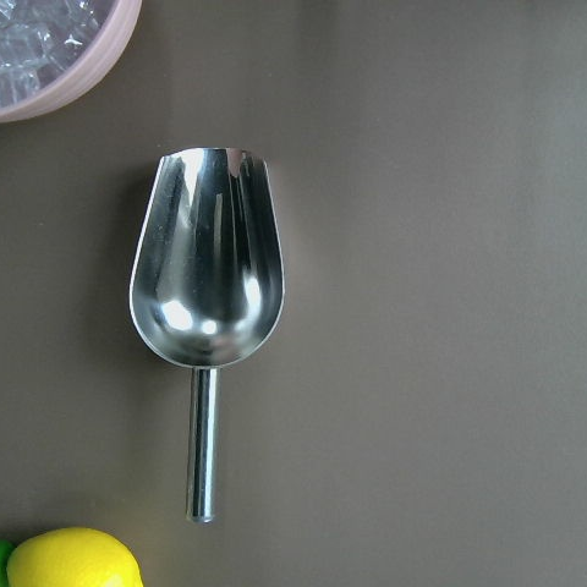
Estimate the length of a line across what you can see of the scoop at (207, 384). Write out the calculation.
Actual span ≈ 23.9 cm
Opposite edges: (207, 148), (207, 521)
Apparent span = 521 - 148 = 373 px
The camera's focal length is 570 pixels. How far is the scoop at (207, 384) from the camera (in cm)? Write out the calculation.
Depth = focal length * actual span / apparent span = 570 * 23.9 / 373 = 36.5 cm
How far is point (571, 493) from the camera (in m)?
0.395
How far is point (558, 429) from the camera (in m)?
0.392
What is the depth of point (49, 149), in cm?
39.3
